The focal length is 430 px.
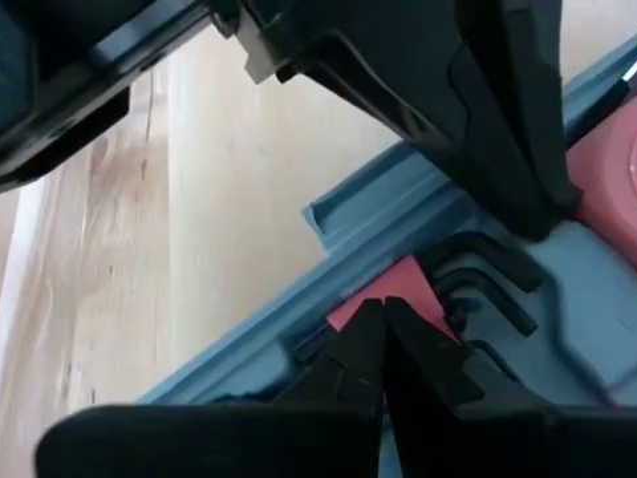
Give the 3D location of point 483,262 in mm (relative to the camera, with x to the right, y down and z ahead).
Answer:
(43, 6, 110)

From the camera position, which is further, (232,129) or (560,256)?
(232,129)

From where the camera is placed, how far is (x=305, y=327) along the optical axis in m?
0.116

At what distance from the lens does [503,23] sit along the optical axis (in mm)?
75

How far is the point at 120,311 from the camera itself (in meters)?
0.156

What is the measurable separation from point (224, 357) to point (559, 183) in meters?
0.093

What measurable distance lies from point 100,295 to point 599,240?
162mm

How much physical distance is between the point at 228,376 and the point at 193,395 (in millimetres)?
10

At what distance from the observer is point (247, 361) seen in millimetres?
115

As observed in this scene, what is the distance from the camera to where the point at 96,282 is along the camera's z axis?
166 millimetres

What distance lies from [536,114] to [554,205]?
0.078 ft

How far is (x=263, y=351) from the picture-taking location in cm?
11.5

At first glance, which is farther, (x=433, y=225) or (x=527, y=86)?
(x=433, y=225)

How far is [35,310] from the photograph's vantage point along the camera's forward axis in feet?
0.564

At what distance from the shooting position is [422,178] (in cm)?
11.2

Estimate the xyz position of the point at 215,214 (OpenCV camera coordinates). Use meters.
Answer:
(-0.037, -0.009, 0.158)

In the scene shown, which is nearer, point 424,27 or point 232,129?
point 424,27

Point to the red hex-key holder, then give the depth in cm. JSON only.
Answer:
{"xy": [388, 290], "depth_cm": 11.0}
